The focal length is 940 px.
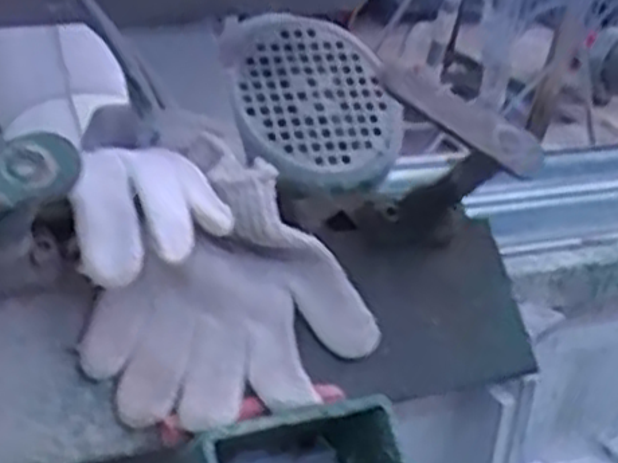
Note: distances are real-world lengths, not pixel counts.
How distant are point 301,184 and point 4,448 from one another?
0.869ft

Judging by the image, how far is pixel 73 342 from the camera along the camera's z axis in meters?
0.451

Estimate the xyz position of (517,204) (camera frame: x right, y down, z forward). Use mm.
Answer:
(301, -39, 1373)

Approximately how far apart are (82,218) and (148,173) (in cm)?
4.1

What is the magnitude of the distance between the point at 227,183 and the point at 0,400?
155 mm

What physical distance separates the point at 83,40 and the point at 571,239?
0.719 m

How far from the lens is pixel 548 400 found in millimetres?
1343

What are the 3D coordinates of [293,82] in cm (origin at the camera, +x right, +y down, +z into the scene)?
(-1.0, -10.1, 63.8)

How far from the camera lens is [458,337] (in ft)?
1.794

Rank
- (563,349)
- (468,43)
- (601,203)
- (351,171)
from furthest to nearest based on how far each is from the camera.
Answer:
(468,43)
(601,203)
(563,349)
(351,171)

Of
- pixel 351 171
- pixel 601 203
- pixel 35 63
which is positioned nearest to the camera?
pixel 351 171

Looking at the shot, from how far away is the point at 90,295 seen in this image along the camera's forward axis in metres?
0.458

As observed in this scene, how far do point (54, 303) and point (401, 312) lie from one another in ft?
0.655

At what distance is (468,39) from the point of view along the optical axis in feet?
8.896

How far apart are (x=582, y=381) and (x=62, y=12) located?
110.0cm

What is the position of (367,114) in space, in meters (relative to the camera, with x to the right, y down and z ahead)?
(0.040, -0.080, 0.649)

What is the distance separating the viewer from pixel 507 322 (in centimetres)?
55.8

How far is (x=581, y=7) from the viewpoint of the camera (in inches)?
105.01

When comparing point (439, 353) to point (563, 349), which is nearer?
point (439, 353)

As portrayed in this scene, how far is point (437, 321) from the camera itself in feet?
1.797

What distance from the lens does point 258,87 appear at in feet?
2.060

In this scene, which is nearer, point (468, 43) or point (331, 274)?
point (331, 274)
